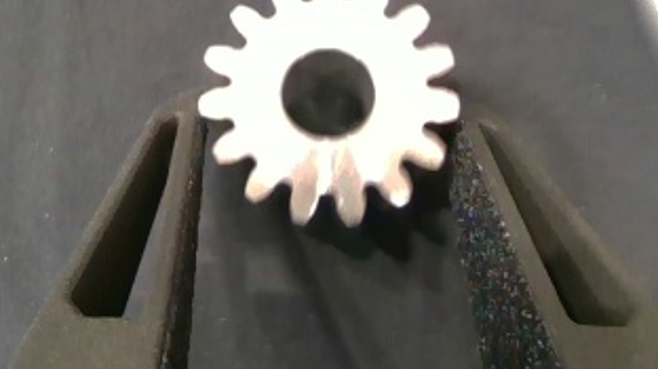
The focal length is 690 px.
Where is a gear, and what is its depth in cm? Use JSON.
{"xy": [330, 161], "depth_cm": 11.4}
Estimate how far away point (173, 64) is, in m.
0.139
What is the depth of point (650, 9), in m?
0.136
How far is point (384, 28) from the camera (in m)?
0.119
